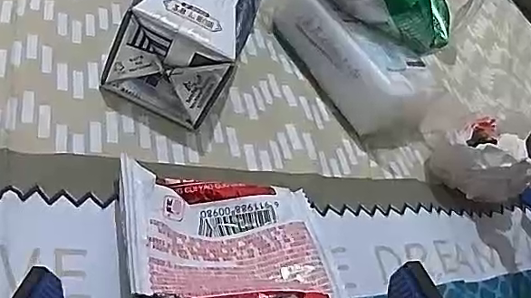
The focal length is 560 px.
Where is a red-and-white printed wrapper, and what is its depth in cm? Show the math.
Position in the image: (209, 243)
Edges: (122, 221), (335, 270)
Span in pixels = sqrt((335 - 122)**2 + (270 - 221)**2) = 219 px
Physical span ~ 7.9 cm
Distance from the camera = focal length * physical span / span in pixels = 560 * 7.9 / 219 = 20.2 cm
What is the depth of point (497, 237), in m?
0.29
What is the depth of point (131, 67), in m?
0.22
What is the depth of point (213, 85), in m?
0.22
